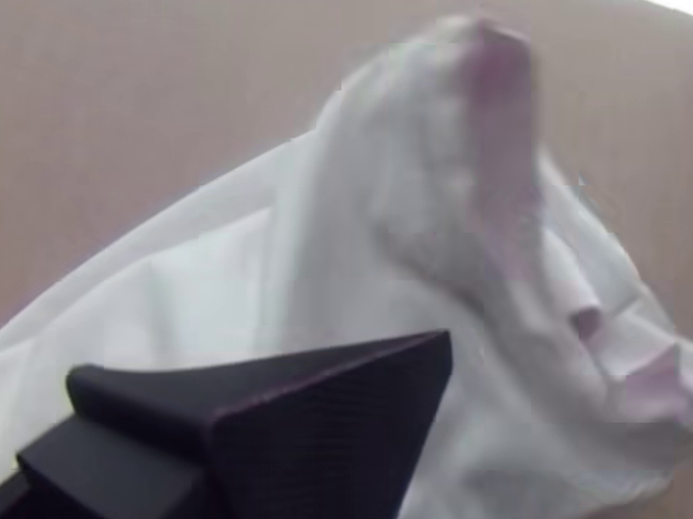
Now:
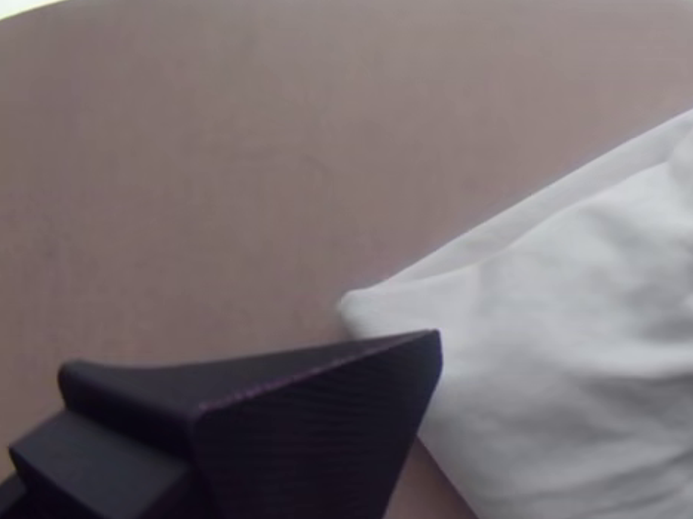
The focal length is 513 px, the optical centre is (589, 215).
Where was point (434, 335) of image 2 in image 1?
on the gripper
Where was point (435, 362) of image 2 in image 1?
on the gripper
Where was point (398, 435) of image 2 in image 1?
on the gripper
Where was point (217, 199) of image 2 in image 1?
out of view
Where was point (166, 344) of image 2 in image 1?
out of view
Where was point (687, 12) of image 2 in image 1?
out of view
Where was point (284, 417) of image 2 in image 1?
on the gripper
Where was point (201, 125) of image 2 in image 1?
out of view
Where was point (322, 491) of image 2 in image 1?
on the gripper
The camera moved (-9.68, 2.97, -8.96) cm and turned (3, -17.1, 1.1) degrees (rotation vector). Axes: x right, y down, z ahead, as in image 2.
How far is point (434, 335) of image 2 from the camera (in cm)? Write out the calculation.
Same point in image 1: it moves with the camera, so can't triangulate
Estimated depth: about 10.2 cm
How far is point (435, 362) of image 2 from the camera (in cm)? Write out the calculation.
Same point in image 1: it moves with the camera, so can't triangulate
Estimated depth: about 10.3 cm
